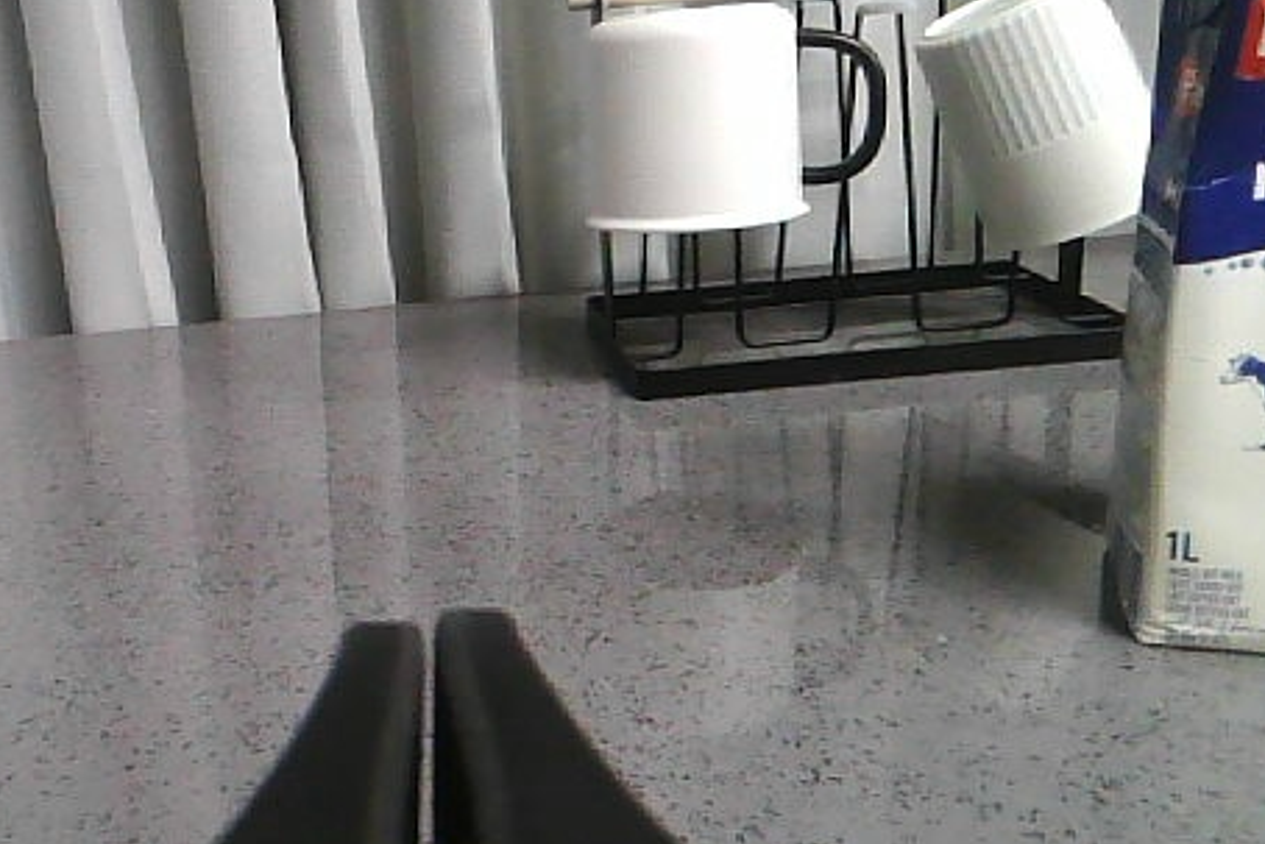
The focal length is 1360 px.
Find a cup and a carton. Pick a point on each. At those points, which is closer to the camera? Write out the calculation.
Cup: at (695, 151), depth ~ 55.2 cm
Carton: at (1227, 525), depth ~ 36.7 cm
Compare the depths: 36.7 < 55.2
Closer to the camera: carton
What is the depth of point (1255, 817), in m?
0.31
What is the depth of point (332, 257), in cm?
78.7
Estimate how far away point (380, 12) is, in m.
0.76
